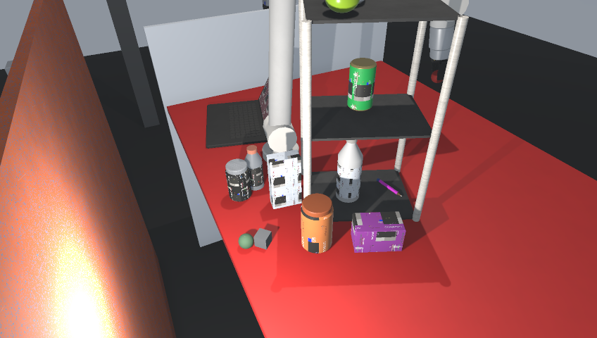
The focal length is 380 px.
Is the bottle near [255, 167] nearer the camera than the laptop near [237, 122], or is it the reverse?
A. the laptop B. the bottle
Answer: B
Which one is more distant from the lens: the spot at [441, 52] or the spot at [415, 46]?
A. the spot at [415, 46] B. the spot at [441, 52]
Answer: B
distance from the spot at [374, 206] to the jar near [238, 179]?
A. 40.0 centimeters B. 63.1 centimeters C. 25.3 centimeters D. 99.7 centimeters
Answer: A
